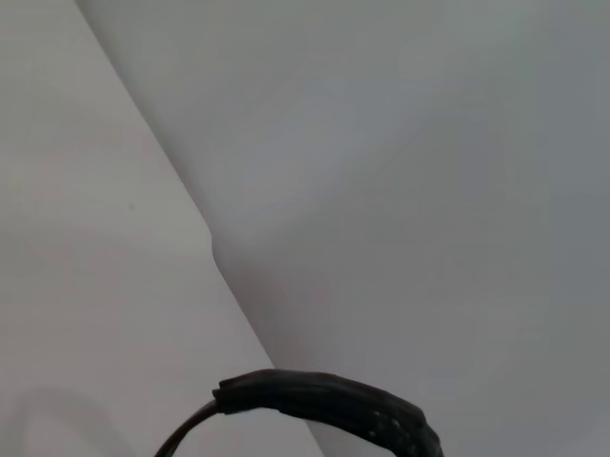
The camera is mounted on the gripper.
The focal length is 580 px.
Find the depth of the spot at [126, 395]. [cm] -> It's about 32.2 centimetres away.
I'd like the distance from the camera to the spot at [554, 180]. [cm] -> The camera is 42.4 centimetres from the spot at [554, 180].
For the spot at [489, 229] and the spot at [162, 390], whose distance to the camera is larger? -> The spot at [489, 229], it's more distant.
Is the spot at [23, 24] or the spot at [50, 361] the nearer one? -> The spot at [50, 361] sits closer.
What is the distance between the spot at [50, 361] and the spot at [162, 390], measured point to point? [cm] -> About 7.3 centimetres apart.
In this image, is the spot at [471, 188] over 90 centimetres away from the camera? -> No
Distance, the spot at [554, 180] to the spot at [489, 229]? [cm] -> About 5.8 centimetres.
